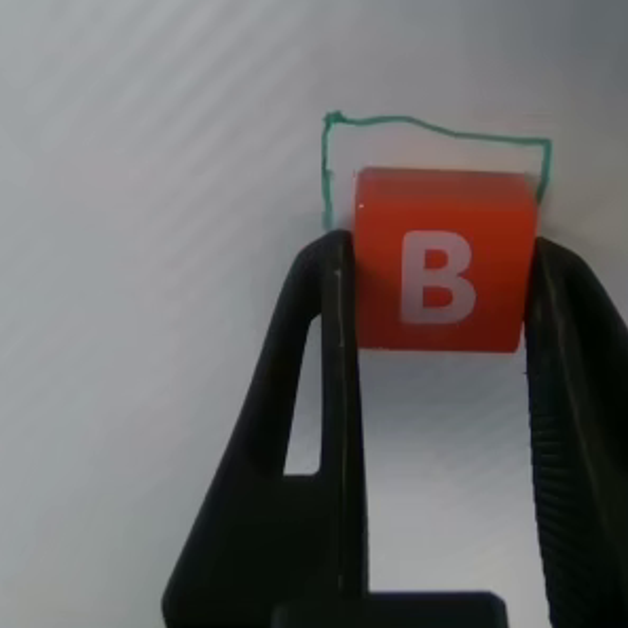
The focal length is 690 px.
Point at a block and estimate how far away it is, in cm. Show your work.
Pixel: (447, 223)
Endpoints: (439, 350), (447, 171)
Apparent span = sqrt((447 - 439)**2 + (350 - 171)**2) = 179 px
Real span ~ 3.1 cm
Distance = focal length * real span / apparent span = 690 * 3.1 / 179 = 11.9 cm
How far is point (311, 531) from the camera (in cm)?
7.5
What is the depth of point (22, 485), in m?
0.168
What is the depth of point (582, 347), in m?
0.101
